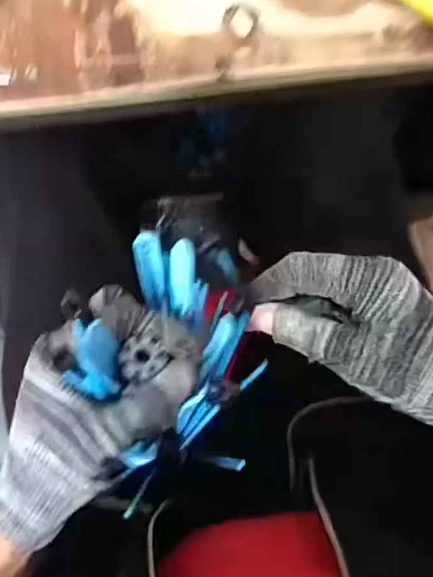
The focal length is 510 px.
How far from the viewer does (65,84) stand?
313mm

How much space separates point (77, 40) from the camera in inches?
12.31

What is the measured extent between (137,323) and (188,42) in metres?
0.193

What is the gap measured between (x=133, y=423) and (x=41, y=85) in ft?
0.724

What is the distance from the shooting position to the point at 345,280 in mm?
270

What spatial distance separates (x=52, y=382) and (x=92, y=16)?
0.236m

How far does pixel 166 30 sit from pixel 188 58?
2.4 cm

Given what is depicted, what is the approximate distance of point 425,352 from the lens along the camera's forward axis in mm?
263

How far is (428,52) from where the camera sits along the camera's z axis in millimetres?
340

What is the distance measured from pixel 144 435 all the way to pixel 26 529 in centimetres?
7.6

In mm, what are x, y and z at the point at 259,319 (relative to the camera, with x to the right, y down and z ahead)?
(22, 14, 287)

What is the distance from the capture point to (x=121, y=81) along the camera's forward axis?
0.313 metres

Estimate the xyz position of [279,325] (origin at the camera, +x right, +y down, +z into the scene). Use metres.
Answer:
(0.033, 0.017, 0.283)

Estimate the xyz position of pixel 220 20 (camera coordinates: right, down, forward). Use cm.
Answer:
(0.2, -18.4, 32.1)

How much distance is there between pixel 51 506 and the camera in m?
0.263

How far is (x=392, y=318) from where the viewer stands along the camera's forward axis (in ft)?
0.867

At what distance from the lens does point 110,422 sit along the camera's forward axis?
25.1 centimetres
